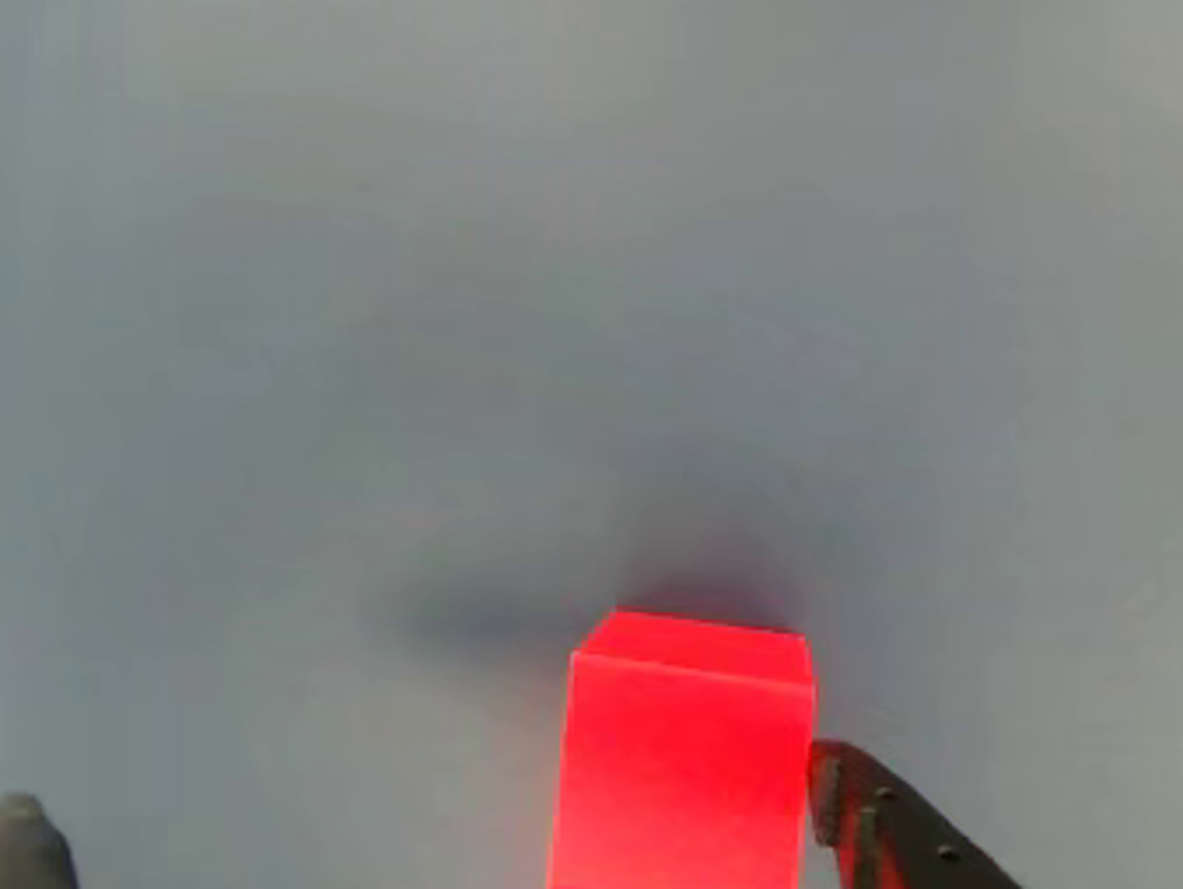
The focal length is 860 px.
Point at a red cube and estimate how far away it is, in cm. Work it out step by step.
Pixel: (680, 778)
Endpoints: (558, 759), (805, 786)
Apparent size = sqrt((805 - 558)**2 + (786 - 759)**2) = 248 px
True size ~ 3.2 cm
Depth = focal length * true size / apparent size = 860 * 3.2 / 248 = 11.1 cm
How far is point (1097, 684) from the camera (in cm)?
14.4
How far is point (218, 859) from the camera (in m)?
0.15
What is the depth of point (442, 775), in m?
0.15
